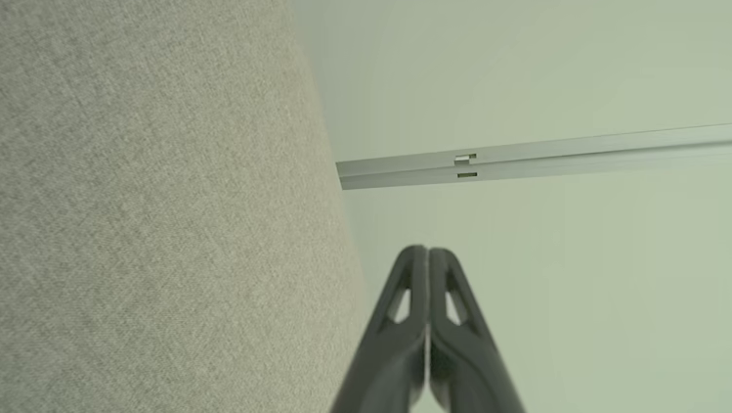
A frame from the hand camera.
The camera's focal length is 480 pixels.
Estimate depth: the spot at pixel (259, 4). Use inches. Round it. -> 11 inches
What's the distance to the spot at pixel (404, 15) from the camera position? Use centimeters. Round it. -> 68 centimeters
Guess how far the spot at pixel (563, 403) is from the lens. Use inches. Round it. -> 41 inches
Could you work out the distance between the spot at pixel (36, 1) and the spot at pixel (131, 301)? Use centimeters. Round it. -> 10 centimeters
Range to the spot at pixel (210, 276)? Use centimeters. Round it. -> 21 centimeters
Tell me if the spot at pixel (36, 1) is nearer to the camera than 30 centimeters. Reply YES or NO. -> YES
